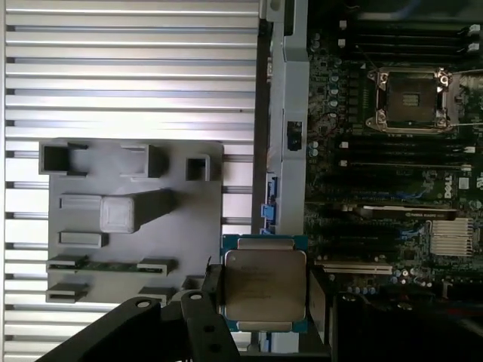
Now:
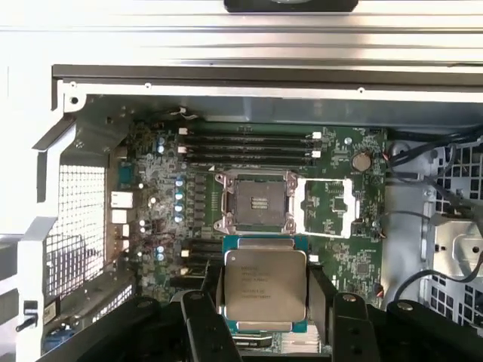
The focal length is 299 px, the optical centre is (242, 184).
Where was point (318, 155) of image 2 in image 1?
[477, 48]
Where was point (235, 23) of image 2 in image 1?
out of view
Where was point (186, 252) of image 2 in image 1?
[346, 143]
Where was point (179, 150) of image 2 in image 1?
[339, 42]
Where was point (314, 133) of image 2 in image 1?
[472, 26]
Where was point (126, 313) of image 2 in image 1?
on the gripper
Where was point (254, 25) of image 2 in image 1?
out of view
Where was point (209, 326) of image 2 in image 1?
on the gripper
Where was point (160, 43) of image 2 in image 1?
out of view
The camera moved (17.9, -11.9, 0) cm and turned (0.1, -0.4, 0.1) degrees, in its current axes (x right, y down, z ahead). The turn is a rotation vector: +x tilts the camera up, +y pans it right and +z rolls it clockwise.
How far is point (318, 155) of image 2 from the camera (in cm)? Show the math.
Match in image 1: (477, 48)
Lens distortion: small
With the camera's turn undone = (477, 48) rotated by (-0.1, 0.4, -0.1) degrees = (480, 47)
Disparity in x = 480 − 318 = 162 px
Pixels from centre = 480 − 242 = 238 px
Depth = (focal length × move right − pixels from centre × move ahead) ÷ disparity = (299 × 17.9 − 238 × 0) ÷ 162 = (5352.1 − 0) ÷ 162 = 5352.1 ÷ 162 = 33.0 cm
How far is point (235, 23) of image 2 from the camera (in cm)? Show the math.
Match in image 1: out of view, so can't triangulate
Estimated depth ≈ 19.0 cm
